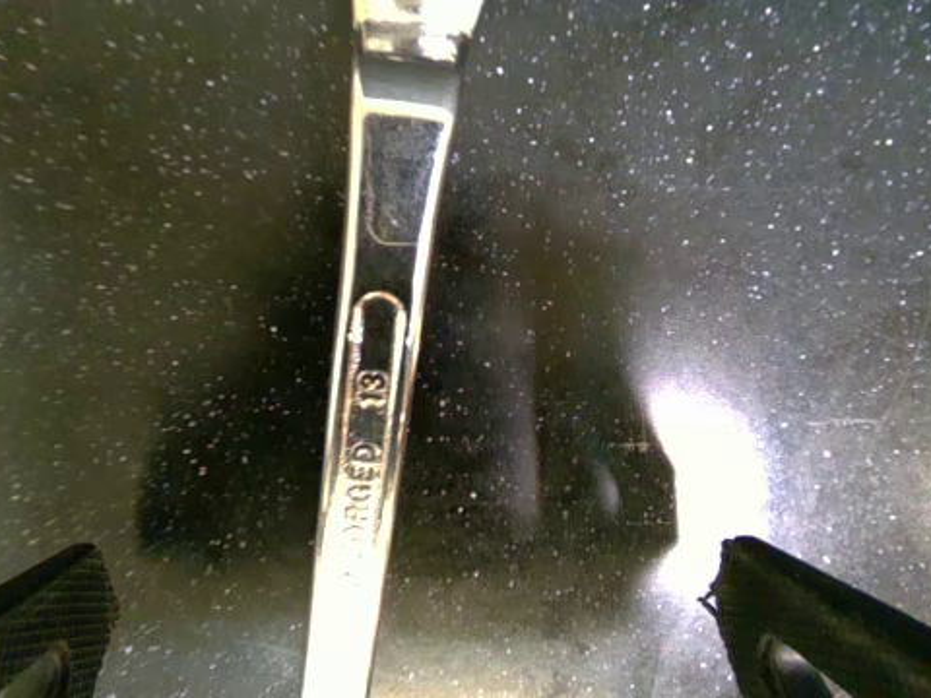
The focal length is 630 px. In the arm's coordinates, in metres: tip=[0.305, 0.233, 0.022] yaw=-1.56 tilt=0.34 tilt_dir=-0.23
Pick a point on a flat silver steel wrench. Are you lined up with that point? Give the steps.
Flat silver steel wrench: at (375, 388)
Spot straight below the gripper: (398, 557)
Error right in the image: about -0.004 m
Error up in the image: about 0.029 m
Image right, in the arm's axes = (cos(yaw), sin(yaw)) = (cos(-1.56), sin(-1.56)) = (0.011, -1.000)
Image up, in the arm's axes = (-sin(yaw), cos(yaw)) = (1.000, 0.011)
Move = error right * image right + error up * image up = -0.004 * (0.011, -1.000) + 0.029 * (1.000, 0.011) = (0.029, 0.004) m
Target = tip + move = (0.305, 0.233) + (0.029, 0.004) = (0.334, 0.237) m
Length of the move = sqrt(0.029^2 + 0.004^2) = 0.029 m
Lined up (within 0.02 m)? 0.029 >= 0.02, so no
